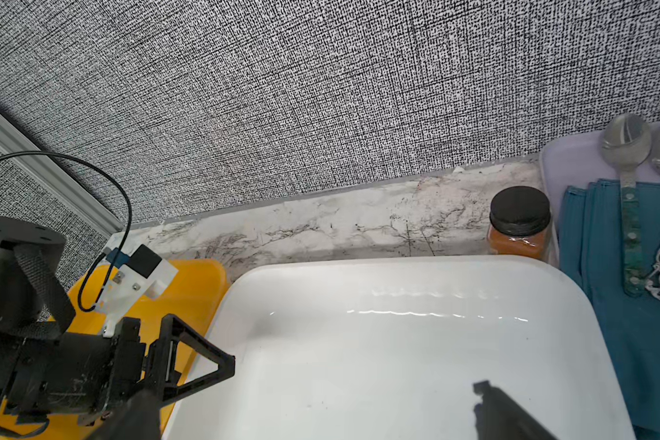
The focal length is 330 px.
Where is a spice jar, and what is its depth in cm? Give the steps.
Location: (520, 212)
Endpoints: (515, 254), (524, 186)
Span in the image = √((524 - 515)² + (254 - 186)²) = 69 px
Physical span ≈ 5.5 cm
Depth = focal length · physical span / span in the image = 330 · 5.5 / 69 = 26.3 cm
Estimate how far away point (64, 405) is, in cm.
22.3
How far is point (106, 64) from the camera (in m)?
0.555
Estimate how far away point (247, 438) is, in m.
0.356
